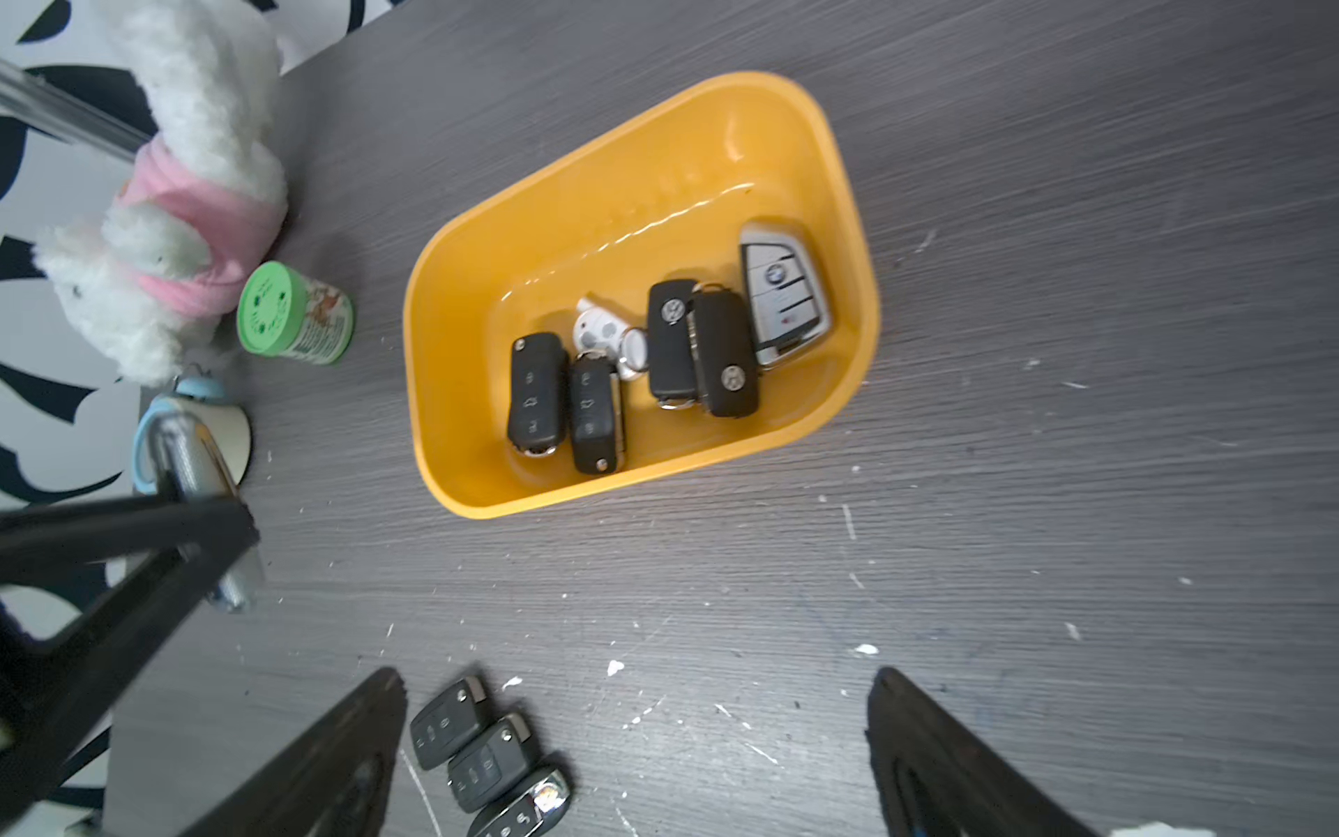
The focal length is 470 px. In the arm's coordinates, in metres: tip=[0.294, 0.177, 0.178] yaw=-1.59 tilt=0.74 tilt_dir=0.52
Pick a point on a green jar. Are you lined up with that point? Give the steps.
Green jar: pixel (293, 311)
Where the gripper would land if lowered vertically: (787, 573)
Error right in the picture ≈ -0.345 m
Error up in the picture ≈ 0.164 m
Picture right, in the arm's axes = (cos(yaw), sin(yaw)) = (cos(-1.59), sin(-1.59)) = (-0.019, -1.000)
Picture up, in the arm's axes = (-sin(yaw), cos(yaw)) = (1.000, -0.019)
Move = error right · picture right + error up · picture up = -0.345 · (-0.019, -1.000) + 0.164 · (1.000, -0.019) = (0.171, 0.342) m
Target = tip + move = (0.294, 0.177) + (0.171, 0.342) = (0.465, 0.519) m
Distance to move = √(0.171² + 0.342²) = 0.382 m
Lined up (within 0.02 m)? 0.382 ≥ 0.02, so no
